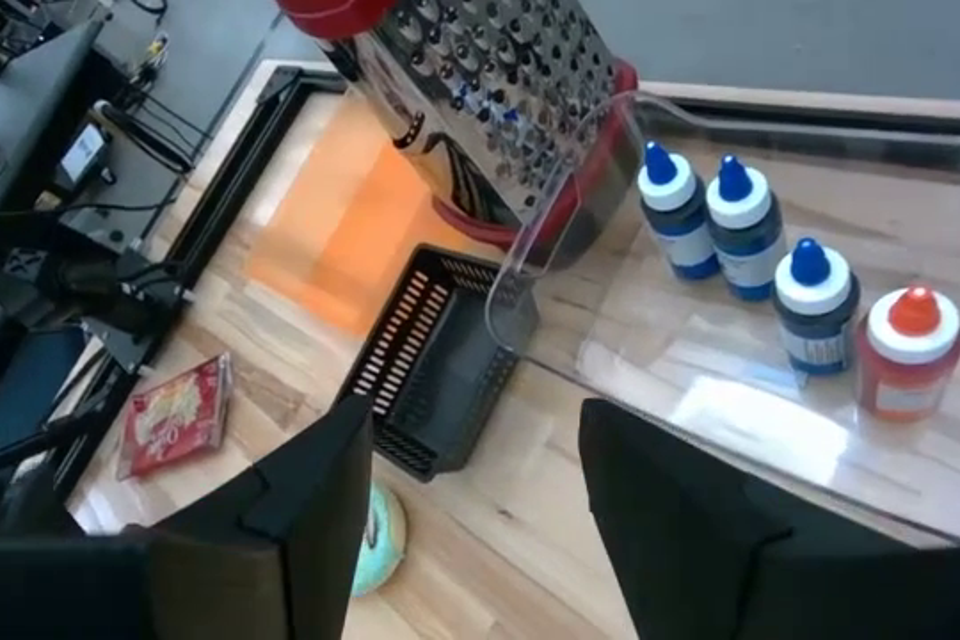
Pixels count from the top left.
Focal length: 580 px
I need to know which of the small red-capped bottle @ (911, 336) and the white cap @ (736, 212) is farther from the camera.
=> white cap
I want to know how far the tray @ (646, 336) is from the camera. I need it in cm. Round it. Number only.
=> 38
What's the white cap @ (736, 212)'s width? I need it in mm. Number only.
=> 30
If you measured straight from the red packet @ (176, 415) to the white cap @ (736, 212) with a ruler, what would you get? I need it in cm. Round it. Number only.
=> 57
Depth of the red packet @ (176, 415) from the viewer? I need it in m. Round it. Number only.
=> 0.63
